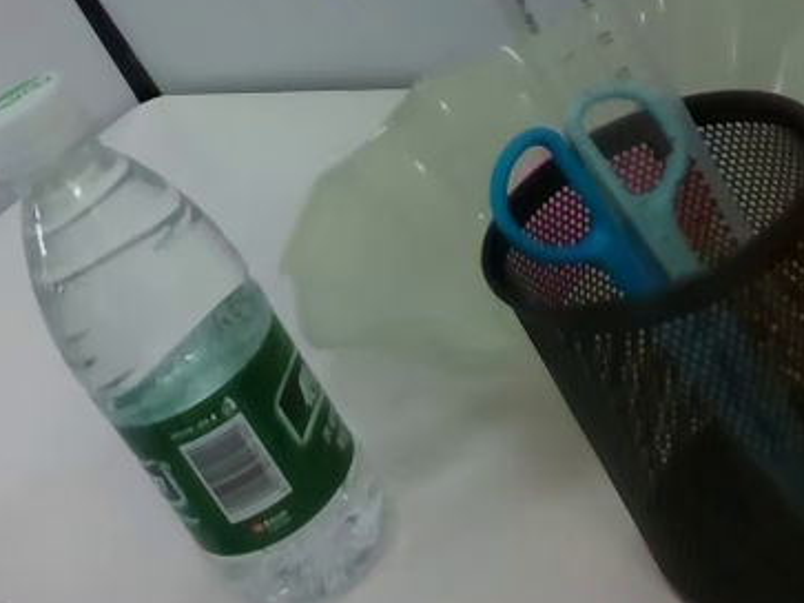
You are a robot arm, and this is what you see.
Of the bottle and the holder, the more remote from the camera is the bottle.
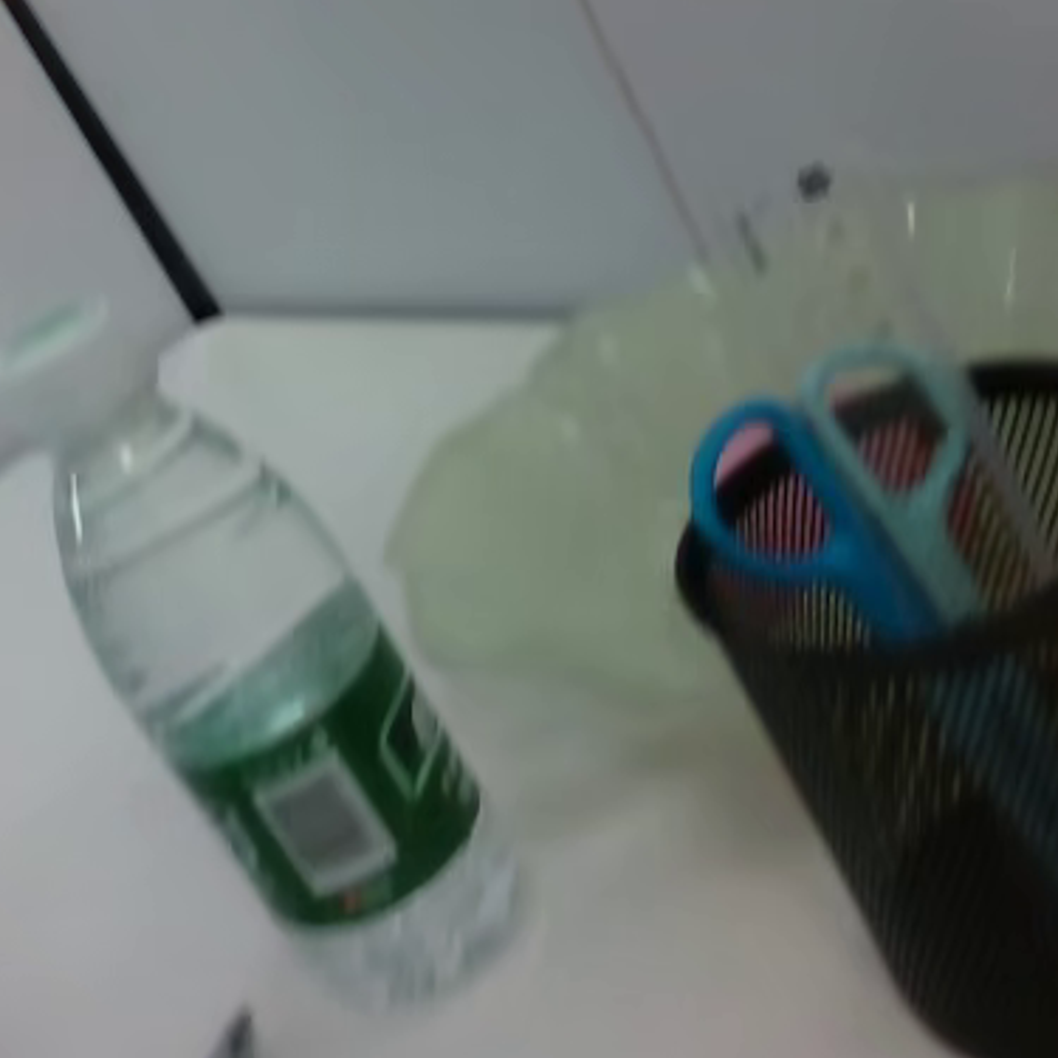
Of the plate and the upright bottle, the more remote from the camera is the plate.
